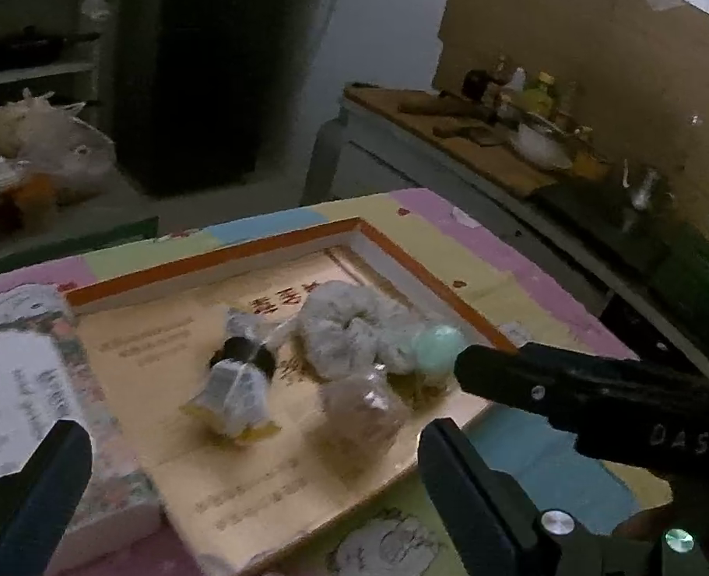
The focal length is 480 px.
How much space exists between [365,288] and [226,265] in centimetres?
11.7

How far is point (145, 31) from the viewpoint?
1.52 metres

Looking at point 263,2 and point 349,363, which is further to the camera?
point 263,2

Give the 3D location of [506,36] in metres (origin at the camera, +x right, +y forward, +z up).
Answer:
(0.530, 1.353, 0.803)

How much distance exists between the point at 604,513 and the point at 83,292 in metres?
0.43

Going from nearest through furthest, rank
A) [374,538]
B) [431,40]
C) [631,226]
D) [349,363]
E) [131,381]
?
[374,538] → [131,381] → [349,363] → [631,226] → [431,40]

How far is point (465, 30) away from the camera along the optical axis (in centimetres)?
144.7

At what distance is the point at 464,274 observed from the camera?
0.51m

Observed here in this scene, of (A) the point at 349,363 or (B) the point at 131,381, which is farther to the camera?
(A) the point at 349,363

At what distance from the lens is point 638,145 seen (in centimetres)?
119.2

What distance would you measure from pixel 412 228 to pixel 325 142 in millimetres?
1202

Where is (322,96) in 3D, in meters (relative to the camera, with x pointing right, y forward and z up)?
(-0.116, 2.006, 0.850)

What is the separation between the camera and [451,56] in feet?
4.99

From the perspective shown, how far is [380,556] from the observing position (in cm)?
24.8

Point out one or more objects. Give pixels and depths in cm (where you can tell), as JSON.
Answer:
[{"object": "black band", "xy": [244, 352]}, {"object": "patterned flat box", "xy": [45, 413]}, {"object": "shallow orange-rimmed box", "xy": [216, 260], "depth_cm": 37.4}, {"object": "counter", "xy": [480, 159], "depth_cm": 105.5}, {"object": "mint green sponge", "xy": [438, 347], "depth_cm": 34.5}, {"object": "white fluffy ring", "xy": [345, 331]}]

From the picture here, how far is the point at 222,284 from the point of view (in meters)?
0.39

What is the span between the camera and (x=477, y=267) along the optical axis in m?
0.53

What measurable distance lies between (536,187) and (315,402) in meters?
0.88
